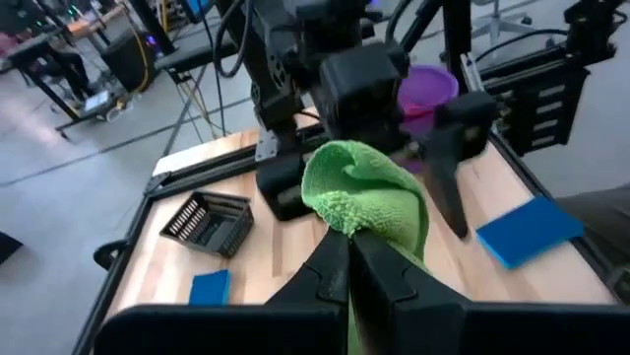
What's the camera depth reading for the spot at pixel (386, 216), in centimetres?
10.7 cm
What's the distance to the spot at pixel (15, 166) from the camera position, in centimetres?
377.3 cm
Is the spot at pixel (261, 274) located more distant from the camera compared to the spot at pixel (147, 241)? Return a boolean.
False
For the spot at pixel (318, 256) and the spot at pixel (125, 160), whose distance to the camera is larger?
The spot at pixel (125, 160)
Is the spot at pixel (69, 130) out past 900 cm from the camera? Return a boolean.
False
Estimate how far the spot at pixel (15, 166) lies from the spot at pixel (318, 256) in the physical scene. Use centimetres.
517.5 cm
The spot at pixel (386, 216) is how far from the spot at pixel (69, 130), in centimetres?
518.2 cm
